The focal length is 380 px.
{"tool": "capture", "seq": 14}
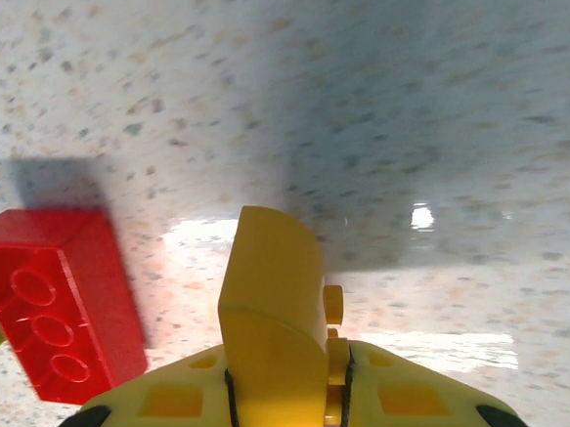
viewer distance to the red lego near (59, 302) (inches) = 4.2
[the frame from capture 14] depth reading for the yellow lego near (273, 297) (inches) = 2.6
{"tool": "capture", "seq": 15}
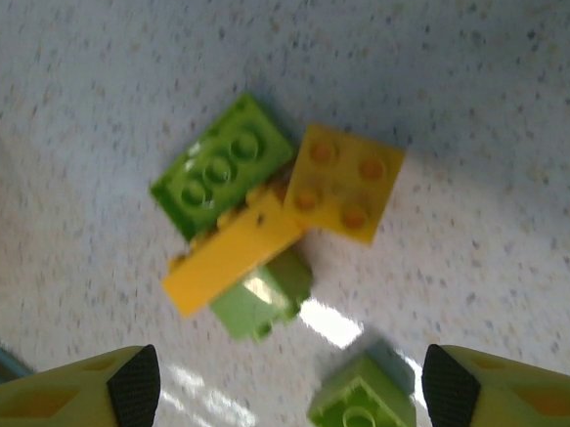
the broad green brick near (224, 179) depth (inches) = 6.4
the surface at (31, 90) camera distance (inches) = 7.8
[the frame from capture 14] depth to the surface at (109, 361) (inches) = 4.4
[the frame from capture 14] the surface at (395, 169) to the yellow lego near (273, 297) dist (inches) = 1.9
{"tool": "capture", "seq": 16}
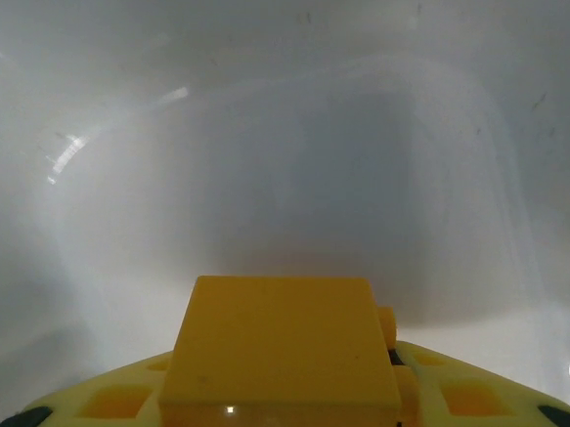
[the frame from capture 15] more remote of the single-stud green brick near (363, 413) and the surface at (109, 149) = surface at (109, 149)
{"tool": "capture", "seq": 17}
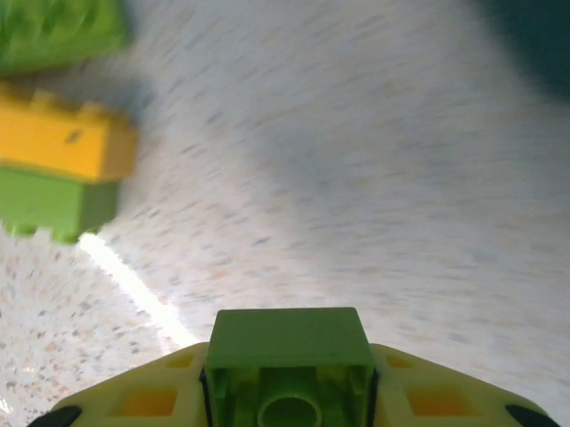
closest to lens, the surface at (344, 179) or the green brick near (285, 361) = green brick near (285, 361)
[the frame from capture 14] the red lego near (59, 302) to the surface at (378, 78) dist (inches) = 4.0
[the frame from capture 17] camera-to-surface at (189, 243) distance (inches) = 6.4
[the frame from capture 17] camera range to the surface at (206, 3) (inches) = 5.8
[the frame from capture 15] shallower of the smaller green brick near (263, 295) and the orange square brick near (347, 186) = orange square brick
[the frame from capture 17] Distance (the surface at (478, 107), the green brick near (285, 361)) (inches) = 5.3
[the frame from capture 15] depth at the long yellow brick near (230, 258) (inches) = 5.7
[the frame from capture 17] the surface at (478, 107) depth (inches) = 6.1
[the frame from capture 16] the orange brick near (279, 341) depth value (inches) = 2.8
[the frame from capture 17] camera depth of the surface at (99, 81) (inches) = 5.9
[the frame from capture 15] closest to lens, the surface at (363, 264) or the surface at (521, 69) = surface at (521, 69)
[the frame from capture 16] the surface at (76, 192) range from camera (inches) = 4.1
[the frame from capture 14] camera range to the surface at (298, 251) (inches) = 3.1
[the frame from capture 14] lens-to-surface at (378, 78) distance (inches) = 3.4
